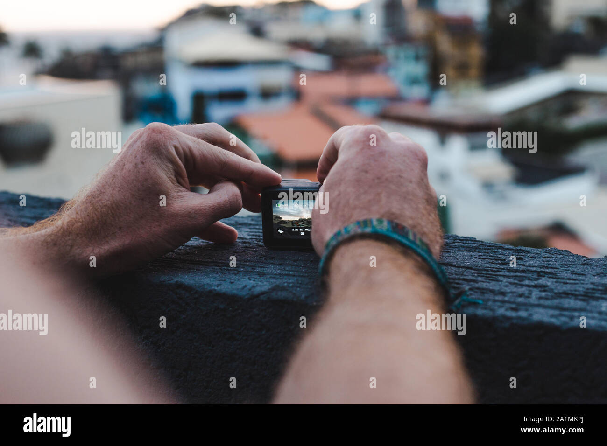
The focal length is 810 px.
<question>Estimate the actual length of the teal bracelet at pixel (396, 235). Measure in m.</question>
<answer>0.082</answer>
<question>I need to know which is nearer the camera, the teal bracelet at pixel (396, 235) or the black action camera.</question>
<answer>teal bracelet</answer>
